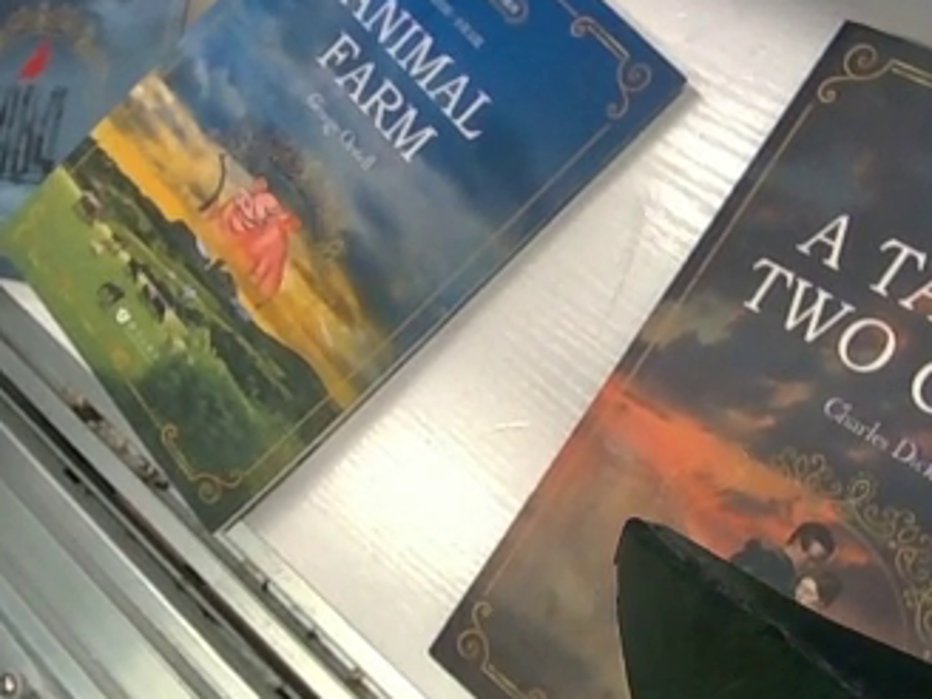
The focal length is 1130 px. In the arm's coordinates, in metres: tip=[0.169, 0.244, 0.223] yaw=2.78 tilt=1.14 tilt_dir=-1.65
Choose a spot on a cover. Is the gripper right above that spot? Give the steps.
Cover: pixel (927, 385)
Going straight down, the gripper lands at: (690, 583)
Gap right in the image ≈ 0.066 m
Gap up in the image ≈ 0.044 m
Image right, in the arm's axes = (cos(yaw), sin(yaw)) = (cos(2.78), sin(2.78)) = (-0.935, 0.354)
Image up, in the arm's axes = (-sin(yaw), cos(yaw)) = (-0.354, -0.935)
Move = gap right × image right + gap up × image up = 0.066 × (-0.935, 0.354) + 0.044 × (-0.354, -0.935) = (-0.077, -0.018) m
Target = tip + move = (0.169, 0.244) + (-0.077, -0.018) = (0.092, 0.226) m
Length of the move = √((-0.077)² + (-0.018)²) = 0.079 m
Lined up (within 0.02 m)? 0.079 ≥ 0.02, so no
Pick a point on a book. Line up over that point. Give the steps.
Book: pixel (410, 86)
Going straight down, the gripper lands at: (690, 583)
Gap right in the image ≈ -0.072 m
Gap up in the image ≈ 0.159 m
Image right, in the arm's axes = (cos(yaw), sin(yaw)) = (cos(2.78), sin(2.78)) = (-0.935, 0.354)
Image up, in the arm's axes = (-sin(yaw), cos(yaw)) = (-0.354, -0.935)
Move = gap right × image right + gap up × image up = -0.072 × (-0.935, 0.354) + 0.159 × (-0.354, -0.935) = (0.011, -0.174) m
Target = tip + move = (0.169, 0.244) + (0.011, -0.174) = (0.180, 0.070) m
Length of the move = √(0.011² + (-0.174)²) = 0.174 m
Lined up before the move (within 0.02 m)? 0.174 ≥ 0.02, so no
